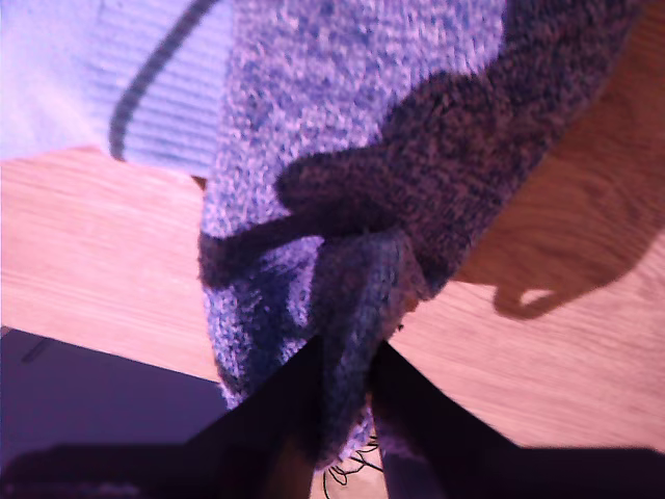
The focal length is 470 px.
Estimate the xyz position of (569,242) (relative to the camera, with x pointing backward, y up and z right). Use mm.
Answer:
(-159, 3, 77)

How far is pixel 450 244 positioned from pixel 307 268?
45 mm

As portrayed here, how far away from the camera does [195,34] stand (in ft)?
0.436

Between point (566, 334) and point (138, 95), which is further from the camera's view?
point (566, 334)

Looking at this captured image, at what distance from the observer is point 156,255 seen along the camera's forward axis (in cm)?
17.0

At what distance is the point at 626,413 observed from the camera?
19.7 cm

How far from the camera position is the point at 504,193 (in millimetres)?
139

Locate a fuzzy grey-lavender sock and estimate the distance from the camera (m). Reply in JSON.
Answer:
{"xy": [343, 125], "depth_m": 0.130}

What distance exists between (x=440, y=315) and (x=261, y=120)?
97 millimetres

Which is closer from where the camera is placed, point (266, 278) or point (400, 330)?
point (266, 278)

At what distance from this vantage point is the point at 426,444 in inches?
3.09

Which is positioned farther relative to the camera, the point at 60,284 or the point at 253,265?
the point at 60,284

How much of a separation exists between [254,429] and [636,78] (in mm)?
136

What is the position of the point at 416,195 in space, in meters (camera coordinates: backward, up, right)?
(-0.134, 0.016, 0.022)

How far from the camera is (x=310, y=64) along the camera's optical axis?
12.5 centimetres

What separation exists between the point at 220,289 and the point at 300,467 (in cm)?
5.8

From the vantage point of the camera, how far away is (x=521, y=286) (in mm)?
169

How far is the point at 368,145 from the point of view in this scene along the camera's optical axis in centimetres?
13.0
